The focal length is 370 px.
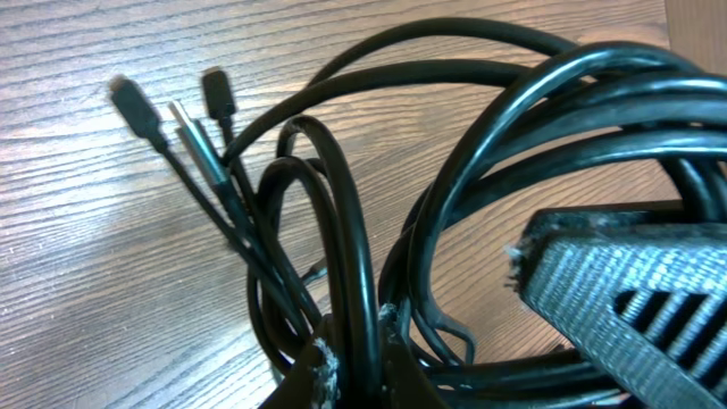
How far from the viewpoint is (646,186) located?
56.7cm

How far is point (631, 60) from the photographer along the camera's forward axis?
58 mm

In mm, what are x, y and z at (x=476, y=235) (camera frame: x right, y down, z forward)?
(118, 32, 389)

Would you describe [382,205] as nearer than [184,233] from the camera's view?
No

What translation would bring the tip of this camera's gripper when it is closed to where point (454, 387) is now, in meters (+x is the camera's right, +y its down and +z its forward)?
(0.025, 0.015, 0.002)

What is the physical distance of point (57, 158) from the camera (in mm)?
219

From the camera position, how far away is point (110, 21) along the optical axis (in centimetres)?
23.1

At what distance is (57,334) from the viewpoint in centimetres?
22.1

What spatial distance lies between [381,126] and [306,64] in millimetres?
83

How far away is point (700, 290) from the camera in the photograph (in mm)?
63

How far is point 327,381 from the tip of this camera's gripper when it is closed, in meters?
0.028

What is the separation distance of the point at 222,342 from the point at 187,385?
3.5 cm

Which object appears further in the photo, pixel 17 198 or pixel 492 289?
pixel 492 289

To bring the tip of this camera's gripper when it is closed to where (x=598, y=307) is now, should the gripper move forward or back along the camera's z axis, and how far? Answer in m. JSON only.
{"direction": "back", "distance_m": 0.027}

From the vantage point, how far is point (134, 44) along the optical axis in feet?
0.778

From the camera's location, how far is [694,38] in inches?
22.43

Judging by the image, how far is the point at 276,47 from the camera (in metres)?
0.282

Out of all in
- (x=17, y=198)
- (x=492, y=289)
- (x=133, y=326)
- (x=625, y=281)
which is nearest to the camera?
(x=625, y=281)

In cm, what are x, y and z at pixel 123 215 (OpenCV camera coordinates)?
(-15.6, 0.7, 23.6)

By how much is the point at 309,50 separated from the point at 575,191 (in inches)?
14.93

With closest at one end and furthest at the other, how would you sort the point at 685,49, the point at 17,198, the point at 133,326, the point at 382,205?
1. the point at 17,198
2. the point at 133,326
3. the point at 382,205
4. the point at 685,49

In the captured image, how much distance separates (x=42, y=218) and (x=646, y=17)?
2.522ft

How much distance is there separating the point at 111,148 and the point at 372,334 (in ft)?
0.773

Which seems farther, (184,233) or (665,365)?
(184,233)

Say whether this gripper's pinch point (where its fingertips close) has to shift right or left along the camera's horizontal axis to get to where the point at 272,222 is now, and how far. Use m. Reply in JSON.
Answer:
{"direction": "left", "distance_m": 0.031}

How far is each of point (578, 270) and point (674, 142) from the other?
0.026 meters

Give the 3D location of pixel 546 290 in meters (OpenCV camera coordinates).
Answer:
(0.035, 0.016, 0.071)
